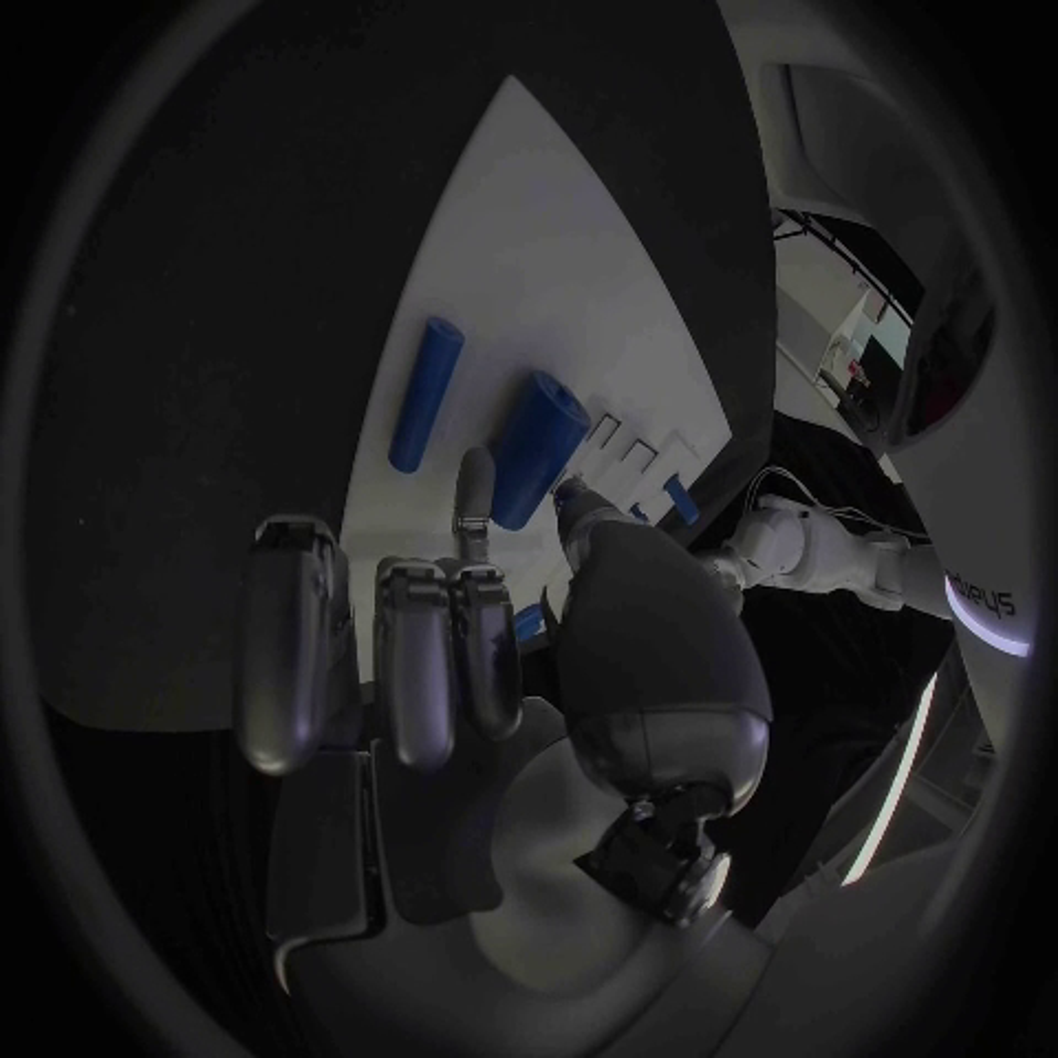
* **width of the blue cylinder near (549, 424) in scene:** 3.0 centimeters
* **camera depth of the blue cylinder near (549, 424):** 12.0 centimeters
* **camera range to the white board near (527, 252):** 9.1 centimeters
